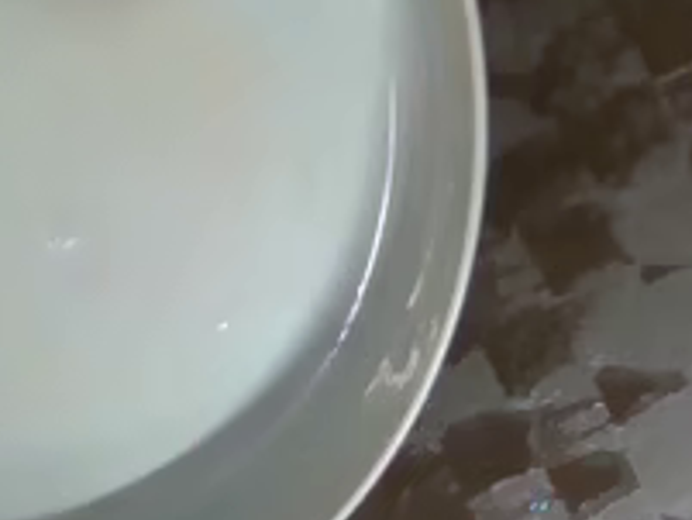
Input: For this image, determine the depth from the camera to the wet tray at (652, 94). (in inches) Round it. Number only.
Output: 6
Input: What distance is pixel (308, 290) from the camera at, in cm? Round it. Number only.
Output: 18
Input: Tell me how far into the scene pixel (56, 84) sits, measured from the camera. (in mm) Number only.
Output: 170
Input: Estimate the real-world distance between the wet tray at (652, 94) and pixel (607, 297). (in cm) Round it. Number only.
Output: 3
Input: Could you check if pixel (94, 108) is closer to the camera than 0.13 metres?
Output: No
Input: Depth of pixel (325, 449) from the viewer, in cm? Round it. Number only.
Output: 18
